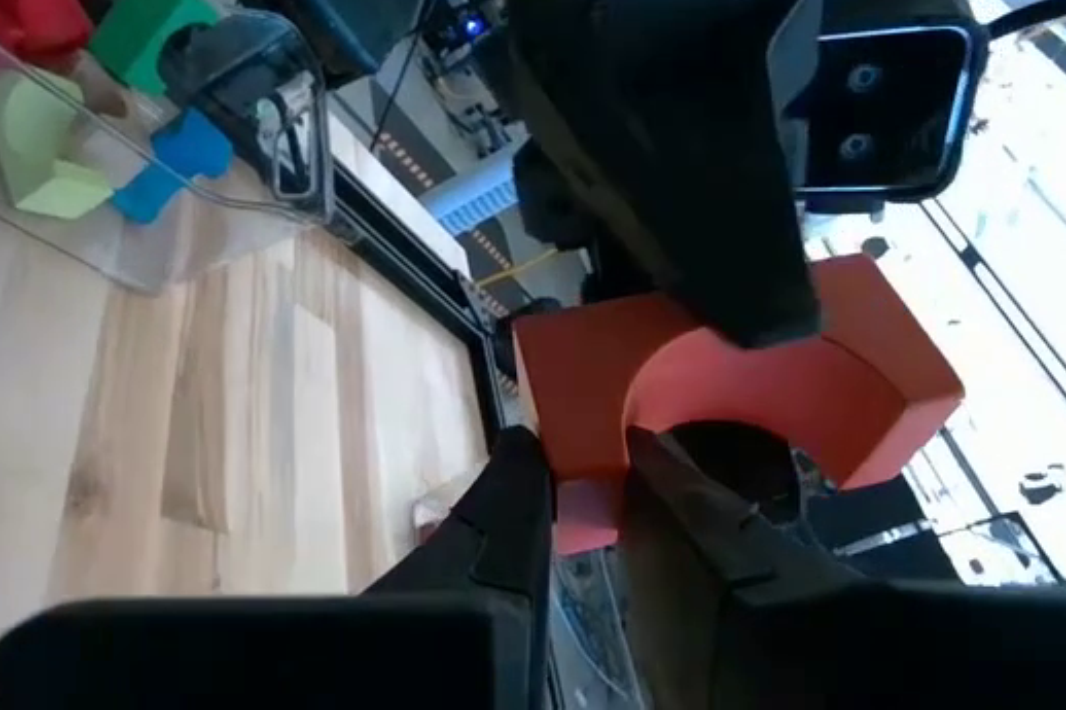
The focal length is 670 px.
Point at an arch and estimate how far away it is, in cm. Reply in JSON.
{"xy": [575, 509], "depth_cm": 9.5}
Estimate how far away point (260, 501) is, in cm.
36.8
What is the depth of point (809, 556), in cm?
6.5
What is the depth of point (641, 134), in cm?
11.6
